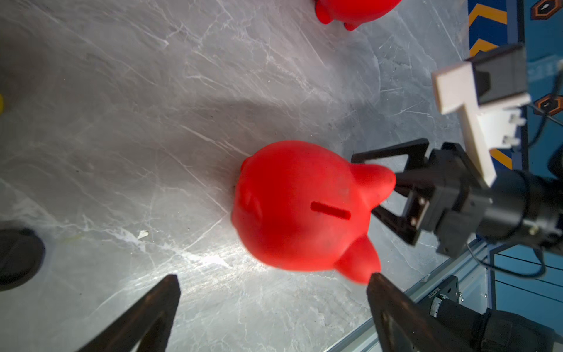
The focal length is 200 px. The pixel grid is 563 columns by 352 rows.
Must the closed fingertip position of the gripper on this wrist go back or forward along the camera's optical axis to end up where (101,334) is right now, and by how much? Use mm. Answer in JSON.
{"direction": "back", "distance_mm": 35}

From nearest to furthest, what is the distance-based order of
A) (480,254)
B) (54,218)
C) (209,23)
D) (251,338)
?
(54,218) → (209,23) → (251,338) → (480,254)

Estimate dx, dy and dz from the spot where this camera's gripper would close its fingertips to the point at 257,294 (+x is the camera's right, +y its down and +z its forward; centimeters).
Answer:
(-1.9, 7.3, 11.8)

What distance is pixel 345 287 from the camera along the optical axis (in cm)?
28.0

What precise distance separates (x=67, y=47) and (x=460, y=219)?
1.031ft

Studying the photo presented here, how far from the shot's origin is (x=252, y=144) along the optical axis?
0.685 ft

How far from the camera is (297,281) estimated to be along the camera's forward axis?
0.785 feet

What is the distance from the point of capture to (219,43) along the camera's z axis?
0.627 feet

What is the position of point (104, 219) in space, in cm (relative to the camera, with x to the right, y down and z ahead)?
(-13.1, 3.4, 15.1)

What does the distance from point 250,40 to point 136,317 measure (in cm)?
22.6

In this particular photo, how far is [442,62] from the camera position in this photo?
16.35 inches

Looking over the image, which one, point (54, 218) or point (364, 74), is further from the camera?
point (364, 74)

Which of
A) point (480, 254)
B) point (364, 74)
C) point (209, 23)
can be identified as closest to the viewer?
point (209, 23)

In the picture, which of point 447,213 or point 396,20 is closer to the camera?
point 447,213

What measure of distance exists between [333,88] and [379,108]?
0.101 meters

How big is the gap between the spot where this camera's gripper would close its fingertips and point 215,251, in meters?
0.114

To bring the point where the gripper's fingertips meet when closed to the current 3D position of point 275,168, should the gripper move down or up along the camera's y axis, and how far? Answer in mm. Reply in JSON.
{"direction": "up", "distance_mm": 53}

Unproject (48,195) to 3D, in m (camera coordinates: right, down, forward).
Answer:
(-0.157, 0.015, 0.136)

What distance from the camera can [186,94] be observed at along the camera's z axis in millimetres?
177

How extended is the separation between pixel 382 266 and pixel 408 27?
1.294ft

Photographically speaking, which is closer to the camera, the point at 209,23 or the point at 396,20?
the point at 209,23

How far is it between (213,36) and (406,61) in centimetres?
33.9

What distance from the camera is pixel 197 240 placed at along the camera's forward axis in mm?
183

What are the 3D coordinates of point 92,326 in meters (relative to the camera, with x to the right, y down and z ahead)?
(-0.138, 0.108, 0.148)

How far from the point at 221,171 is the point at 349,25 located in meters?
0.253

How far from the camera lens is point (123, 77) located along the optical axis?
6.11 inches

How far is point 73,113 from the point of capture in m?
0.142
